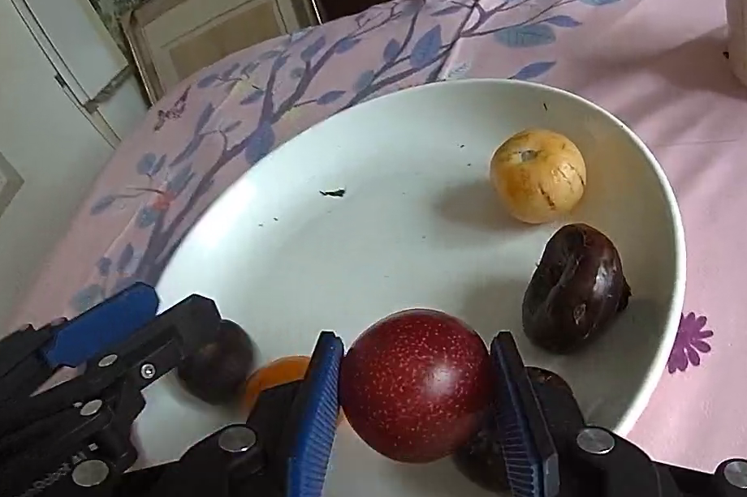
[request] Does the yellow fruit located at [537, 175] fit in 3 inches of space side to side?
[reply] yes
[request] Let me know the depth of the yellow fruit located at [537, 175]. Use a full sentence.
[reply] The yellow fruit located at [537, 175] is at a depth of 7.8 inches.
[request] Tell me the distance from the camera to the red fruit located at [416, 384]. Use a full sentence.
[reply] By my estimate, the red fruit located at [416, 384] is 4.1 inches from the camera.
